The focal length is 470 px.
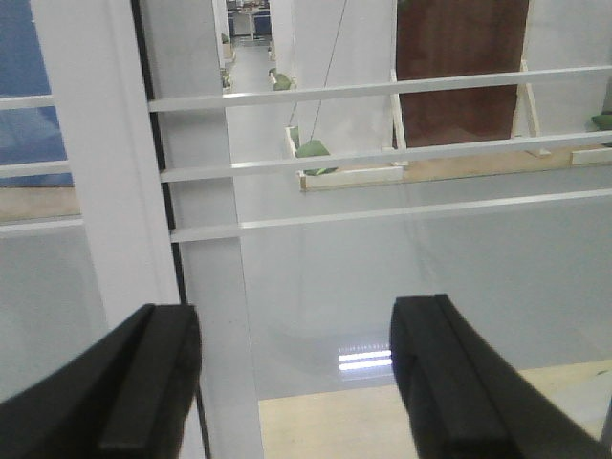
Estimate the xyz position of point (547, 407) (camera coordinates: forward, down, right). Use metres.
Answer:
(0.079, 0.033, 0.042)

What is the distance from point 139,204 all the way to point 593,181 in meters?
0.433

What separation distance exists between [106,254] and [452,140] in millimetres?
357

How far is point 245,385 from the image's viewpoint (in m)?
0.529

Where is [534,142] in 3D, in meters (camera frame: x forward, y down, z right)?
(0.443, -0.062, 0.224)

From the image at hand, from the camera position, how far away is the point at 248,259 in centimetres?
47.5

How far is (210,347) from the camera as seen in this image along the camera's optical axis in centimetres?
50.2

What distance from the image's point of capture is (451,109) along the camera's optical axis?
44.5cm

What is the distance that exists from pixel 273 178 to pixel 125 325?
359mm

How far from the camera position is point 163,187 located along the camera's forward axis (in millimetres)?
439

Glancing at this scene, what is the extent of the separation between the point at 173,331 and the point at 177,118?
35.6 centimetres

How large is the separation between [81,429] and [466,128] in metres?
0.441

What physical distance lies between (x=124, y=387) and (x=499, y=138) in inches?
17.61

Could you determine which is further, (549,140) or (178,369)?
(549,140)

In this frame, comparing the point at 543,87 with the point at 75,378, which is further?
the point at 543,87

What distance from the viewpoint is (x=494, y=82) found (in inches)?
17.31

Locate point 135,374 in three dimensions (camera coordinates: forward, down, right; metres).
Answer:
(0.090, 0.031, -0.030)

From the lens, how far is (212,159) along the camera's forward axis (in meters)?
0.426

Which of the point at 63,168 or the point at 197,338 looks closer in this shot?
the point at 197,338

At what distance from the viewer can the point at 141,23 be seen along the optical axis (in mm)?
406

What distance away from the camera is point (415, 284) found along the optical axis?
47.5 cm
